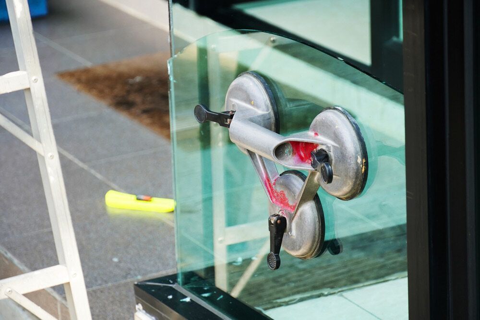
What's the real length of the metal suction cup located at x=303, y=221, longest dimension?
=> Maybe 11.7 centimeters.
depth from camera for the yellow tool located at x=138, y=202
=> 238.8 centimeters from the camera.
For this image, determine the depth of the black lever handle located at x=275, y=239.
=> I'd say 149.8 centimeters.
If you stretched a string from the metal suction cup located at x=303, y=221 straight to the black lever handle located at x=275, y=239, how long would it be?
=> About 5.8 centimeters.
